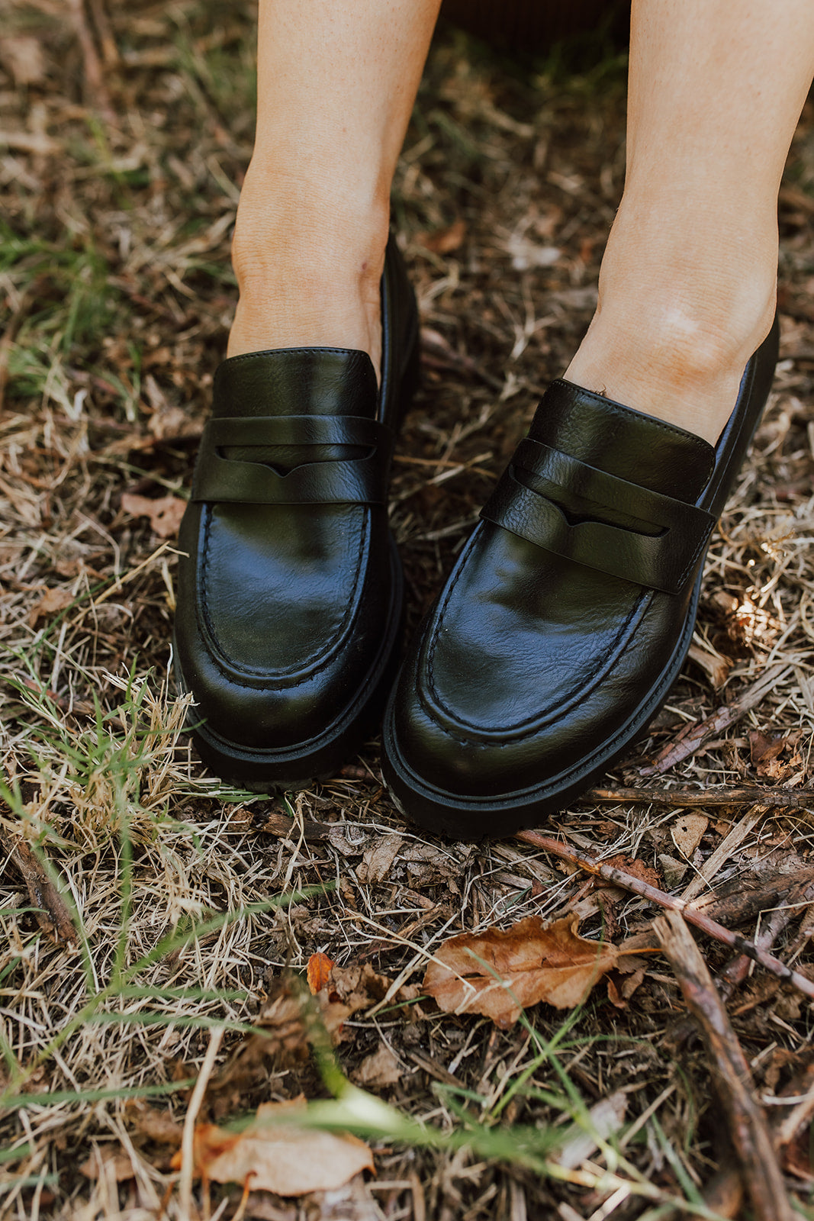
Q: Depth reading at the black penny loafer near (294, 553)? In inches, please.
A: about 19.1 inches
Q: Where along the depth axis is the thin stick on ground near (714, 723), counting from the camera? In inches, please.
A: about 20.0 inches
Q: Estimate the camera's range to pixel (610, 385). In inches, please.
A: about 18.1 inches
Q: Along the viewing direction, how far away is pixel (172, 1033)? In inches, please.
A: about 16.3 inches
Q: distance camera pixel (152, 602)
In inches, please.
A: about 21.7 inches
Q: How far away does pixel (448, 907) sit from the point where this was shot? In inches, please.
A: about 17.9 inches
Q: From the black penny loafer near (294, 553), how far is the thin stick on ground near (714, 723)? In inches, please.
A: about 8.3 inches
